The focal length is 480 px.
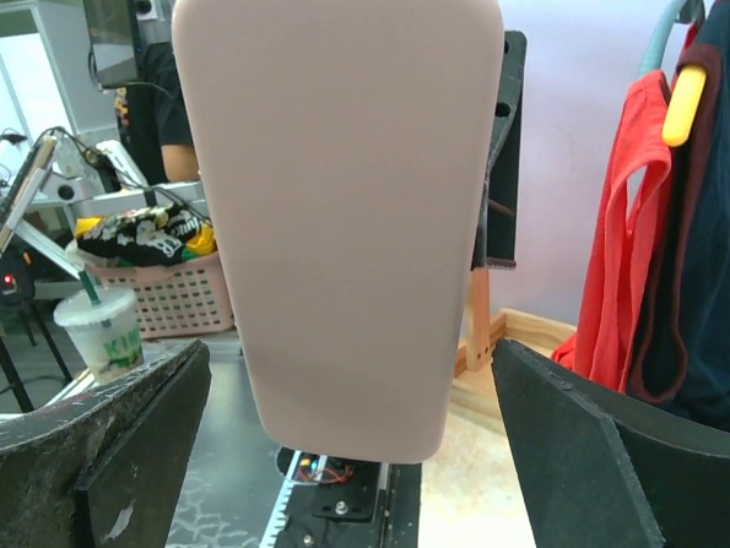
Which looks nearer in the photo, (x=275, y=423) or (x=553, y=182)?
(x=275, y=423)

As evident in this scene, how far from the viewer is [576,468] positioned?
3.72 inches

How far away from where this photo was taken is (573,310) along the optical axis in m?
0.81

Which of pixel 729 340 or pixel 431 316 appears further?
pixel 729 340

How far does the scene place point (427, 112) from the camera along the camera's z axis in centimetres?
9.9

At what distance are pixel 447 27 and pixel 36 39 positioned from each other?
3811 millimetres

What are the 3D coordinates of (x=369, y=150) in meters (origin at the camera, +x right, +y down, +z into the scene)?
(0.001, -0.027, 0.104)

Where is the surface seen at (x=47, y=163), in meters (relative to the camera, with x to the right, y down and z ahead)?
(-0.470, -0.163, 0.708)

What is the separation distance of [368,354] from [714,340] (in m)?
0.55

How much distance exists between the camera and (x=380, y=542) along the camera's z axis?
510mm

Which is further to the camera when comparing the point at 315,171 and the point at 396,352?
the point at 396,352

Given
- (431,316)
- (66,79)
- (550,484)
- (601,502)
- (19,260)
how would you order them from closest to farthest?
(601,502) → (550,484) → (431,316) → (19,260) → (66,79)

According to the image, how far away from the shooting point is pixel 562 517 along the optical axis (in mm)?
100

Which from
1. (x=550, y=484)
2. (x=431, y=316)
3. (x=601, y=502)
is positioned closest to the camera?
(x=601, y=502)

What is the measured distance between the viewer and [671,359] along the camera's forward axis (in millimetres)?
399

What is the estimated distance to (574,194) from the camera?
73.8 cm

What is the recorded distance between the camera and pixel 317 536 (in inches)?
20.17

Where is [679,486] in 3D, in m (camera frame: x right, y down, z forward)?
(0.043, 0.029, 0.064)

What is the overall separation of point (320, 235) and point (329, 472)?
1.766 feet

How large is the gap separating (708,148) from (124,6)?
0.70 m

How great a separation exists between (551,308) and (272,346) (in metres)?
0.76

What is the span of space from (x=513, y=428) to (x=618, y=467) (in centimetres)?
5.4

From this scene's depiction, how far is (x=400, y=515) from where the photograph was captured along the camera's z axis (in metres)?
0.54
